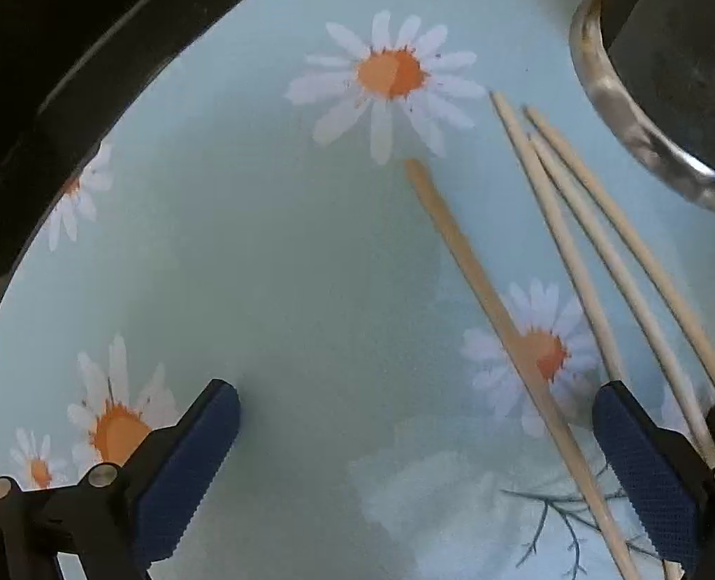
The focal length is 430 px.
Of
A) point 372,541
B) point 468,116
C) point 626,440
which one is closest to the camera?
point 626,440

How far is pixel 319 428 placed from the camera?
4.55 inches

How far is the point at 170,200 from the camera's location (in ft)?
0.44

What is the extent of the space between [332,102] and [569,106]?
81 mm

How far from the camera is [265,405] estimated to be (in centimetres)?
11.9

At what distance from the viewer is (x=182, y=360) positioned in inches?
4.88

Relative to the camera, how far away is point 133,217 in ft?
0.44

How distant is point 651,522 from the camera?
0.214 ft

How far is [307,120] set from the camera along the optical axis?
0.13 m

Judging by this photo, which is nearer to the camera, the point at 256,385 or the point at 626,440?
the point at 626,440

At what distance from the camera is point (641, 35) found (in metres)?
0.09

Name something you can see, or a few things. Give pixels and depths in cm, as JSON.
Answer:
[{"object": "daisy cloth", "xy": [276, 231], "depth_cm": 12.8}]

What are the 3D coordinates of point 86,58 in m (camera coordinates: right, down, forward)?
(-0.358, -0.281, 0.409)

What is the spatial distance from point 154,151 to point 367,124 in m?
0.08

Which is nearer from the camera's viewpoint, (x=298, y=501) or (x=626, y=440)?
(x=626, y=440)

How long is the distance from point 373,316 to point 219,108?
9.2 centimetres

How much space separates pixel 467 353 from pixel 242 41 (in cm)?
14.0

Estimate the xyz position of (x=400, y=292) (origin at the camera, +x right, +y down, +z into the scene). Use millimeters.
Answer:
(12, 1, 120)
